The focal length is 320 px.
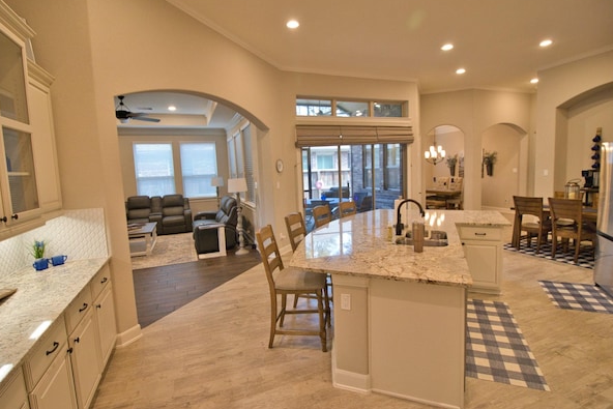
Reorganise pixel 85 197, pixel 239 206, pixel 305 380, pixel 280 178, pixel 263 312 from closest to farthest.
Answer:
1. pixel 305 380
2. pixel 85 197
3. pixel 263 312
4. pixel 280 178
5. pixel 239 206

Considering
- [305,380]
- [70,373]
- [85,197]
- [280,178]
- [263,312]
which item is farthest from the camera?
[280,178]

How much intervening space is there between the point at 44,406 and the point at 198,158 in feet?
29.7

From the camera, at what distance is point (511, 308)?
3.25m

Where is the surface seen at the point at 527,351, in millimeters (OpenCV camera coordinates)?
(1779, 1181, 2514)

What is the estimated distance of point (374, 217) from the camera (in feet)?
13.0

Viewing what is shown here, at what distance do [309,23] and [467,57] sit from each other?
10.3ft

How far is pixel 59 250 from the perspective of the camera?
271 cm

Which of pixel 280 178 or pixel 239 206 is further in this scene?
pixel 239 206

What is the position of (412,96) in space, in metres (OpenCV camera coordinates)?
(2.28, -2.30, 6.77)

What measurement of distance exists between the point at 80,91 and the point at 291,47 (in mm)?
3038

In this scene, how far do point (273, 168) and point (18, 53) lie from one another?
3571mm

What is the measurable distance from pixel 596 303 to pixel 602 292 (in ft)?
1.30

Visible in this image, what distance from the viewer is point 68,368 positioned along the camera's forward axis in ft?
5.99

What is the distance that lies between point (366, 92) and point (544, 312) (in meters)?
4.79

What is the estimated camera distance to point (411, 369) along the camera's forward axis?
2.03 meters

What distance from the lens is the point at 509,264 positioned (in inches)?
180

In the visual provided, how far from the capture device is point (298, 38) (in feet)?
14.8

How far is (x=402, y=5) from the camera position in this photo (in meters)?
3.69

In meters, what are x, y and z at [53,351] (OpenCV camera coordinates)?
(-1.29, 0.75, 1.66)

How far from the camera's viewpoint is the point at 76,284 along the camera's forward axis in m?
2.13

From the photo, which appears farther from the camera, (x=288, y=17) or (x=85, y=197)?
(x=288, y=17)

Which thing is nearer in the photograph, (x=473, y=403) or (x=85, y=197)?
(x=473, y=403)
